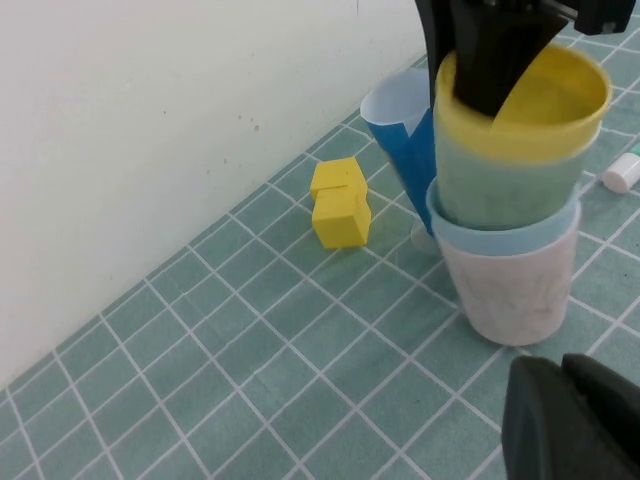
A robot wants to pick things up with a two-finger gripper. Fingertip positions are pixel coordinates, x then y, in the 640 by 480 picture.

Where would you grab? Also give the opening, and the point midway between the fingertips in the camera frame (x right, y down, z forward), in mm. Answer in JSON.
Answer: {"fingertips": [[311, 209], [381, 197]], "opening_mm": 64, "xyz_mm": [20, -37, 527]}

